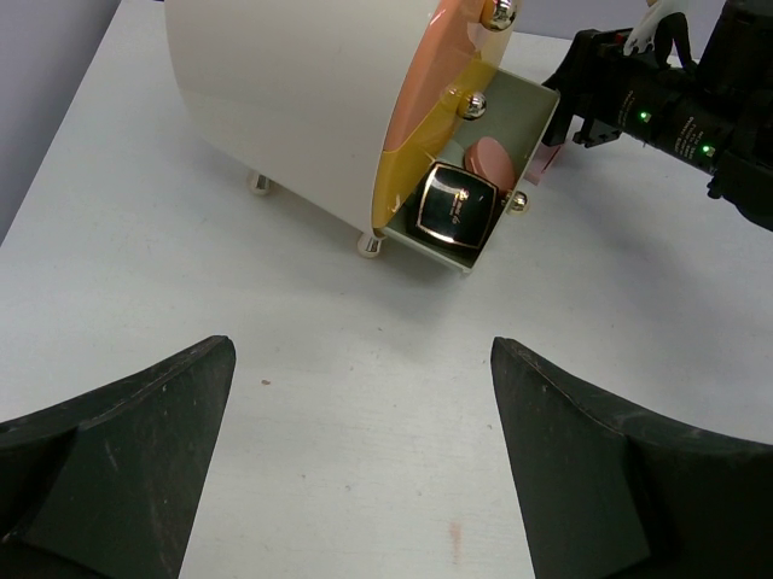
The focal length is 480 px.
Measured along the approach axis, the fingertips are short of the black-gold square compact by 0.219 metres.
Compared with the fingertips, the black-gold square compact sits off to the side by 0.066 metres right.
